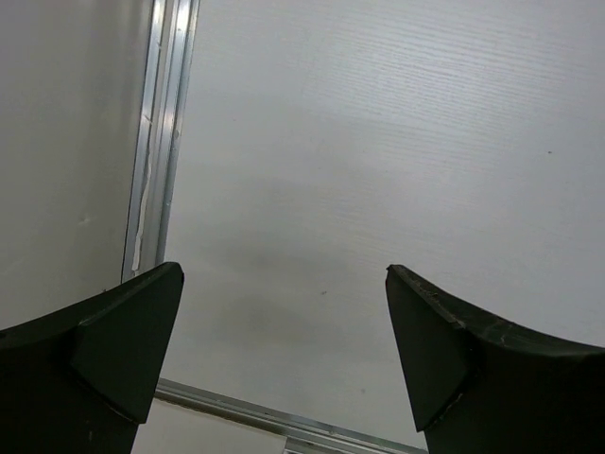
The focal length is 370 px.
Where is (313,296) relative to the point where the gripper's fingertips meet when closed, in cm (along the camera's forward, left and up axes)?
(19.1, -2.2, -4.4)

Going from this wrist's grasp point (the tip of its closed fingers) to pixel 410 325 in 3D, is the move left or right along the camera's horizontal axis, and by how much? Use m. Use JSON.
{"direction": "right", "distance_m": 0.042}

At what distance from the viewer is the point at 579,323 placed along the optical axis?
0.314 m

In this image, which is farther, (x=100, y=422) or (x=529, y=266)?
(x=529, y=266)

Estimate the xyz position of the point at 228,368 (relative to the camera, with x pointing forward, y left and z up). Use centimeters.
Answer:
(36.7, 6.7, -13.7)

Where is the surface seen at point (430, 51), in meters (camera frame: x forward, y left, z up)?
(0.288, -0.106, 0.140)

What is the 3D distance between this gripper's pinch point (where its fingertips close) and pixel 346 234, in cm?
18.4

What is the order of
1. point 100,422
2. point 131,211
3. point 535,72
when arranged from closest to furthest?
point 100,422
point 535,72
point 131,211

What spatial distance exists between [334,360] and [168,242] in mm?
192

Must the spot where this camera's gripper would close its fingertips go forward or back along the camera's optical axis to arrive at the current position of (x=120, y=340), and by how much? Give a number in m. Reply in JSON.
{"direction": "back", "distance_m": 0.048}

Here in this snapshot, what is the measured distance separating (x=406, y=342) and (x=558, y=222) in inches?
10.09

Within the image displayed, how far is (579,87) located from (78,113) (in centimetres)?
39.4

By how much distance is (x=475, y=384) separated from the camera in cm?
7.6

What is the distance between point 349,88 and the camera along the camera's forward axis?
0.302 metres

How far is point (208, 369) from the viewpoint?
14.59 inches

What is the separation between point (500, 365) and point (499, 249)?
28.0 centimetres

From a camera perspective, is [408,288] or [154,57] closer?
[408,288]

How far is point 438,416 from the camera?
0.095 metres

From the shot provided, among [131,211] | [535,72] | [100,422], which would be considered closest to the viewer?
[100,422]

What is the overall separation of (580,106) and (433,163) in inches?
4.54

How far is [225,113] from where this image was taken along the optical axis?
1.048 feet

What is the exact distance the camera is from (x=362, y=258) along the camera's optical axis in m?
0.328

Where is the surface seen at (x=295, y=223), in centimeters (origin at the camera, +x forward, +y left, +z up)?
(33.0, 0.0, 0.6)

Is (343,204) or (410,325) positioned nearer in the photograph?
(410,325)

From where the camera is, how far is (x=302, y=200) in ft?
1.066

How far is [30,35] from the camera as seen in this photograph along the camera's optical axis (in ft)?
0.796

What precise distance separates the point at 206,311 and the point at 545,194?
0.314 meters
